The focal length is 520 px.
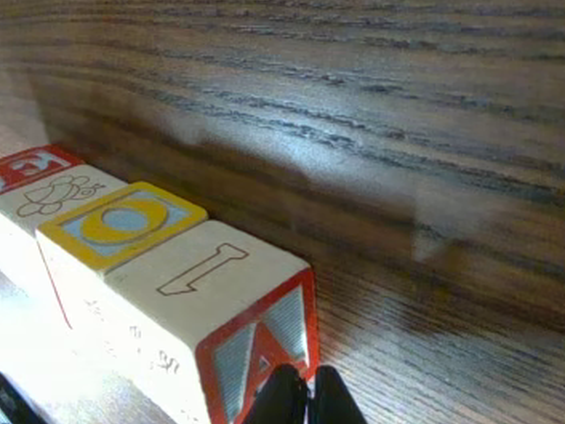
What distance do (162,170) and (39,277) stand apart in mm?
42

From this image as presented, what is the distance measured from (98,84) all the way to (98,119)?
1.2 cm

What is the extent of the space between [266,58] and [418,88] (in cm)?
3.0

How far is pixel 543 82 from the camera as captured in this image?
0.059 meters

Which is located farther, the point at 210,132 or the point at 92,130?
the point at 92,130

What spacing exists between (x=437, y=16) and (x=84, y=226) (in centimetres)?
9.1

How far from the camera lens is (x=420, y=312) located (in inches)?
3.47

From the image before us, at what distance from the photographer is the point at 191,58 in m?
0.105

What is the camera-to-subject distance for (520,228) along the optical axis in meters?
0.069

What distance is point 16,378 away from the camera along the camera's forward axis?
494 millimetres

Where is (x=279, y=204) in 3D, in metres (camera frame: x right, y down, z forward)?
(-0.001, -0.002, 0.104)

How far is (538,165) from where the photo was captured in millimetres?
63

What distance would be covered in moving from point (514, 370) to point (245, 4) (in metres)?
0.074

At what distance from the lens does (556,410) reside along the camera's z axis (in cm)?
7.6

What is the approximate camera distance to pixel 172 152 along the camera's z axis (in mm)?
126

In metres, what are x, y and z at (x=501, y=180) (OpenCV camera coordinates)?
(0.029, -0.004, 0.068)

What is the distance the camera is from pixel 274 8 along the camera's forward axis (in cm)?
8.4

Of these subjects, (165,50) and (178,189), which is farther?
(178,189)

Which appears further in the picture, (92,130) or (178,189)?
(92,130)

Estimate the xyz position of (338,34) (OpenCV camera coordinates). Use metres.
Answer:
(0.008, -0.027, 0.077)

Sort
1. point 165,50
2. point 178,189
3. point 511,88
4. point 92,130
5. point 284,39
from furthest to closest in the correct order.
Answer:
point 92,130 > point 178,189 > point 165,50 > point 284,39 > point 511,88

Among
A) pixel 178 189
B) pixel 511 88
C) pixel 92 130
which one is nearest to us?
pixel 511 88
